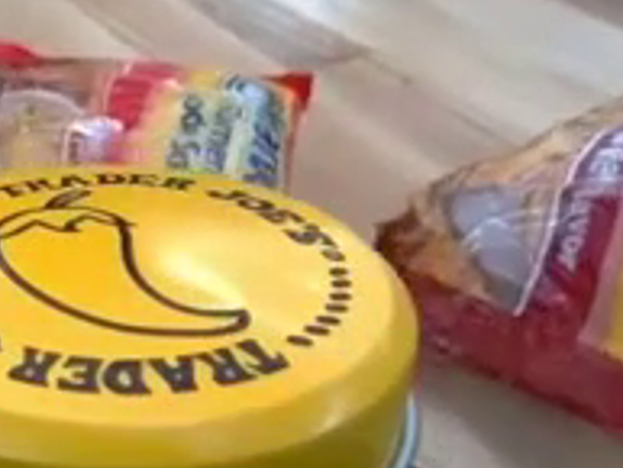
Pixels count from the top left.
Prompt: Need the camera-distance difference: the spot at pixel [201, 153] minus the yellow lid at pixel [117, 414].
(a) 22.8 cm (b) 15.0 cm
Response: a

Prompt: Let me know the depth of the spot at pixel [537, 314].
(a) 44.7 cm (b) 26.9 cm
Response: b

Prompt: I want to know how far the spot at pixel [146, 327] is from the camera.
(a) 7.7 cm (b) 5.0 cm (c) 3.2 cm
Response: a

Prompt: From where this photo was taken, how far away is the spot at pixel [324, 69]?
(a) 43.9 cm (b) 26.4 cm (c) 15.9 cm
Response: a

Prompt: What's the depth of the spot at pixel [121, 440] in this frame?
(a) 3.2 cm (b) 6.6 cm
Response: b

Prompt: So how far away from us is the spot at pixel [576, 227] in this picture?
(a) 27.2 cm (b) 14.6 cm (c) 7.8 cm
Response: a

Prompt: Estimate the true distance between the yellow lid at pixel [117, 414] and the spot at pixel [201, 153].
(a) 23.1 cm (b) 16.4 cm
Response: a

